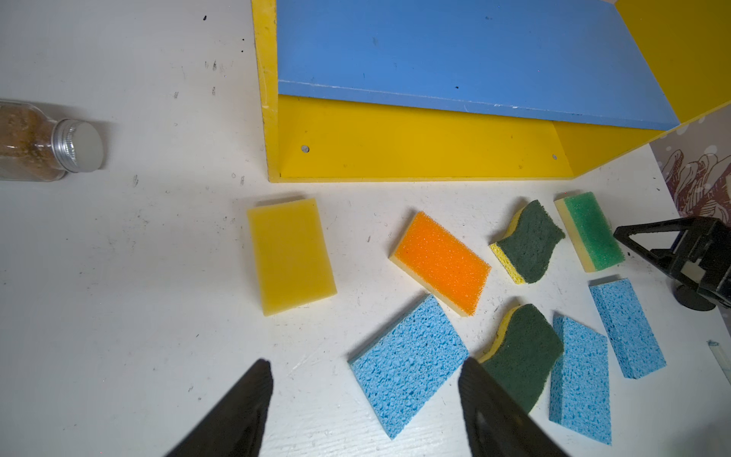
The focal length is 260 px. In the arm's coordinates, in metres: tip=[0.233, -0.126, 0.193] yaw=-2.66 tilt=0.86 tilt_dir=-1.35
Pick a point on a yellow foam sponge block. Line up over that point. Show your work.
Yellow foam sponge block: pixel (290, 253)
Going straight down, the gripper lands at: (307, 343)
Offset right in the image ≈ -0.025 m
Offset up in the image ≈ 0.079 m
Image right, in the arm's axes = (cos(yaw), sin(yaw)) = (cos(-2.66), sin(-2.66)) = (-0.886, -0.463)
Image up, in the arm's axes = (-sin(yaw), cos(yaw)) = (0.463, -0.886)
Move = offset right × image right + offset up × image up = -0.025 × (-0.886, -0.463) + 0.079 × (0.463, -0.886) = (0.059, -0.058) m
New position = tip + move = (0.233, -0.126) + (0.059, -0.058) = (0.292, -0.184) m
Distance to move = √(0.059² + (-0.058)²) = 0.083 m
Lined up already (within 0.02 m)? 0.083 ≥ 0.02, so no
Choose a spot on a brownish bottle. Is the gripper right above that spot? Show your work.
Brownish bottle: pixel (69, 151)
Going straight down, the gripper lands at: (307, 343)
Offset right in the image ≈ -0.212 m
Offset up in the image ≈ 0.146 m
Image right, in the arm's axes = (cos(yaw), sin(yaw)) = (cos(-2.66), sin(-2.66)) = (-0.886, -0.463)
Image up, in the arm's axes = (-sin(yaw), cos(yaw)) = (0.463, -0.886)
Move = offset right × image right + offset up × image up = -0.212 × (-0.886, -0.463) + 0.146 × (0.463, -0.886) = (0.255, -0.031) m
New position = tip + move = (0.233, -0.126) + (0.255, -0.031) = (0.488, -0.157) m
Distance to move = √(0.255² + (-0.031)²) = 0.257 m
Lined up (within 0.02 m)? 0.257 ≥ 0.02, so no
